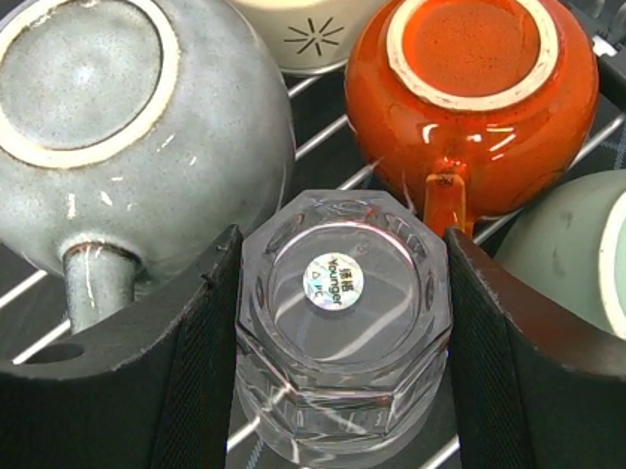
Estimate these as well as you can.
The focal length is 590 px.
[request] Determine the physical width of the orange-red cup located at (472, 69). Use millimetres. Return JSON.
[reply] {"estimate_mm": 77}
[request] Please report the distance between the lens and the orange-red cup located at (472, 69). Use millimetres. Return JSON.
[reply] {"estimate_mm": 172}
